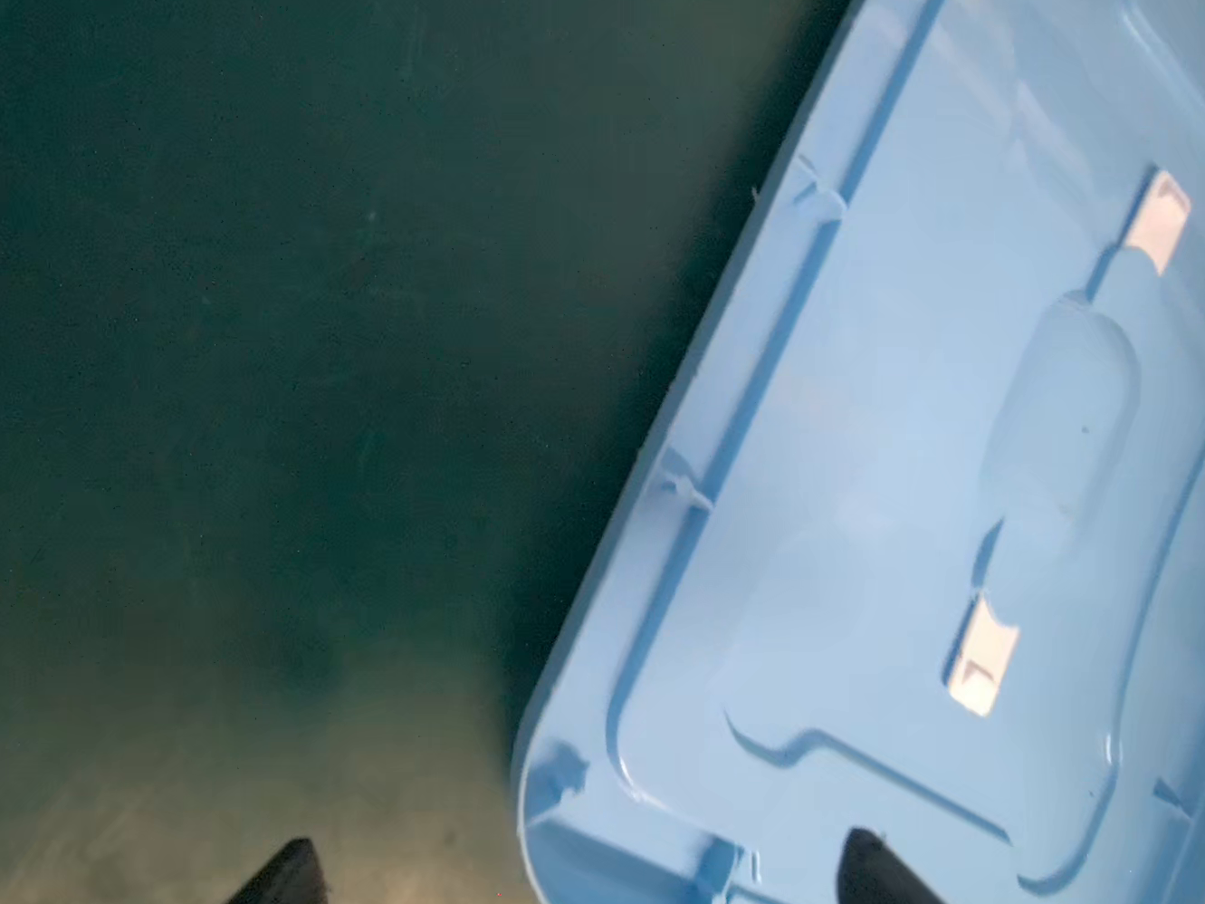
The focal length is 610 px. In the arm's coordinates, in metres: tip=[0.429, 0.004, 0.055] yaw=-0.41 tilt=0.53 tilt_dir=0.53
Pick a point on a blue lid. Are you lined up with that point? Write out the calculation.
Blue lid: at (947, 601)
Going straight down, the gripper lands at: (507, 722)
Gap right in the picture ≈ 0.126 m
Gap up in the picture ≈ 0.017 m
Picture right, in the arm's axes = (cos(yaw), sin(yaw)) = (cos(-0.41), sin(-0.41)) = (0.917, -0.399)
Picture up, in the arm's axes = (-sin(yaw), cos(yaw)) = (0.399, 0.917)
Move = gap right * picture right + gap up * picture up = 0.126 * (0.917, -0.399) + 0.017 * (0.399, 0.917) = (0.122, -0.035) m
Goal = tip + move = (0.429, 0.004) + (0.122, -0.035) = (0.551, -0.031) m
Length of the move = sqrt(0.122^2 + (-0.035)^2) = 0.127 m
Lined up (within 0.02 m)? 0.127 >= 0.02, so no
